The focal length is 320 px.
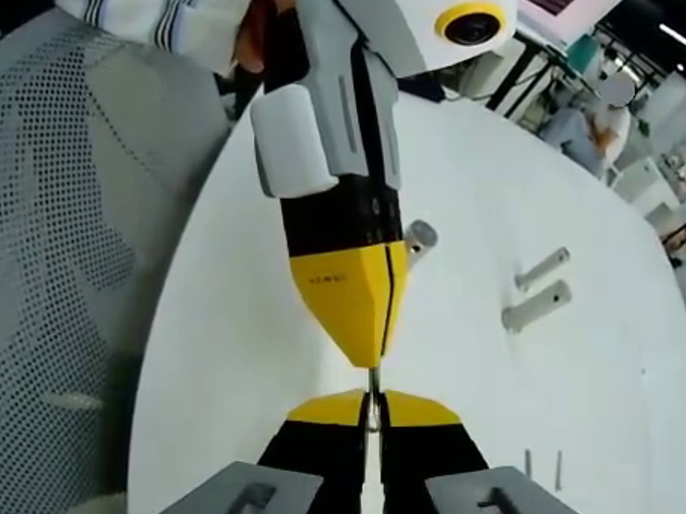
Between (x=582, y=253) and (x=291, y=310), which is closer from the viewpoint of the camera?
(x=291, y=310)

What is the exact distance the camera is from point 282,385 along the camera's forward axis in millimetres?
174

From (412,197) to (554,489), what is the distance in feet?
1.01

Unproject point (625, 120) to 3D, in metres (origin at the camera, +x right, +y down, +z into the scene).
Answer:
(1.867, -0.918, 1.350)

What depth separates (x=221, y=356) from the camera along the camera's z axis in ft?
0.56

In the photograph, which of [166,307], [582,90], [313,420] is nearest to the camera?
[313,420]

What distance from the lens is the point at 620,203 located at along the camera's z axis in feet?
1.93

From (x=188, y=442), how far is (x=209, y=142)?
0.23 meters

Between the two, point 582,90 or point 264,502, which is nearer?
point 264,502

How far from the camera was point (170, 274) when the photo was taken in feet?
0.60

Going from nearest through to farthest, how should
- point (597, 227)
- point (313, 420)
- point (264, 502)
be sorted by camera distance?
point (264, 502) → point (313, 420) → point (597, 227)

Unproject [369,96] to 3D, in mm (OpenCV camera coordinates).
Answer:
(9, -59, 106)

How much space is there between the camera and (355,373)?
0.627ft

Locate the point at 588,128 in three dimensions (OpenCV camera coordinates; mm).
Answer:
(1716, -913, 1614)

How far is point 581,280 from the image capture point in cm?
32.9

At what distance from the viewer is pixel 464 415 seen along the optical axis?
195 mm

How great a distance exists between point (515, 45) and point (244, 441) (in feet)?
7.24

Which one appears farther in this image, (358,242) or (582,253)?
(582,253)

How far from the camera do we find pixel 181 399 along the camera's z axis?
5.90 inches

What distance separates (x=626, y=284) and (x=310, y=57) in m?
0.59

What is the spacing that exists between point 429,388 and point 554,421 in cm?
14.1

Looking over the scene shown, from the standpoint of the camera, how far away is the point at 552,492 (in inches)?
6.76

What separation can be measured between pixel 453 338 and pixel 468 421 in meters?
0.07
